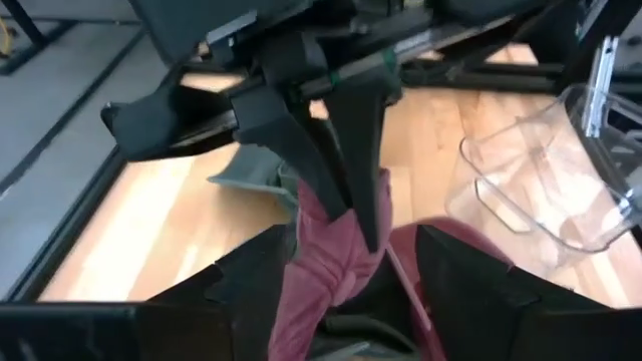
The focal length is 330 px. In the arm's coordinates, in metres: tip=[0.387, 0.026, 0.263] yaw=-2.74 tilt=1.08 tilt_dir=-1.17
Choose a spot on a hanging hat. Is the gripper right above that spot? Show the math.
Hanging hat: pixel (336, 255)
Spot straight below the gripper: (346, 303)
Error right in the picture ~ -0.005 m
Error up in the picture ~ 0.016 m
Picture right, in the arm's axes = (cos(yaw), sin(yaw)) = (cos(-2.74), sin(-2.74)) = (-0.920, -0.391)
Picture up, in the arm's axes = (-sin(yaw), cos(yaw)) = (0.391, -0.920)
Move = error right * picture right + error up * picture up = -0.005 * (-0.920, -0.391) + 0.016 * (0.391, -0.920) = (0.011, -0.013) m
New position = tip + move = (0.387, 0.026) + (0.011, -0.013) = (0.398, 0.013) m
Distance to move = sqrt(0.011**2 + (-0.013)**2) = 0.017 m
Lined up (within 0.02 m)? 0.017 < 0.02, so yes
